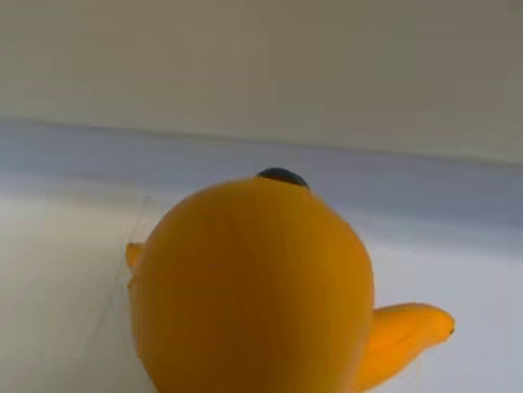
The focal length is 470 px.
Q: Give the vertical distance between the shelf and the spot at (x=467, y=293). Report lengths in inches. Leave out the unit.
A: 0.0
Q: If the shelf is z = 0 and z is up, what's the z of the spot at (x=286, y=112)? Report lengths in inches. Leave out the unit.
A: 1.0
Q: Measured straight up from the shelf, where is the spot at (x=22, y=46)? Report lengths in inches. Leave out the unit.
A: 2.2
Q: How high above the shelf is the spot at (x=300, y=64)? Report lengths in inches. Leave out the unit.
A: 2.2
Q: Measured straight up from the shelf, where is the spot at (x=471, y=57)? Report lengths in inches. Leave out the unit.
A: 2.5
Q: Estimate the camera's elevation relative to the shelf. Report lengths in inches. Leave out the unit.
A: 7.4
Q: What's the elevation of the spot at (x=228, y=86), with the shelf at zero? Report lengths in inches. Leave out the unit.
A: 1.5
